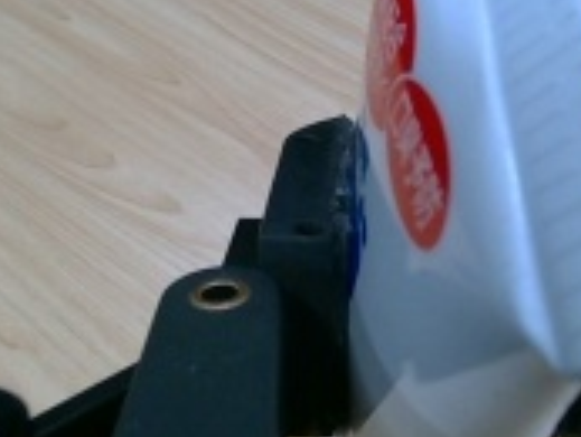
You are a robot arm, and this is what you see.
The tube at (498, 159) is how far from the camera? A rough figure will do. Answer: Estimated at 2 inches.
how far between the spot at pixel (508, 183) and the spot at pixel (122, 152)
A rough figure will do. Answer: 14 inches or so.
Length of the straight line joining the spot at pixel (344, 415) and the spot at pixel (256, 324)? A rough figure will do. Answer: I'd say 1 inch.
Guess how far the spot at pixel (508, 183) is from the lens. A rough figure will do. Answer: Around 2 inches.
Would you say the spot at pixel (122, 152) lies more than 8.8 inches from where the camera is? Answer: Yes.
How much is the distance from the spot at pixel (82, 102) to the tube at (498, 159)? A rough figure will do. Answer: Just about 15 inches.
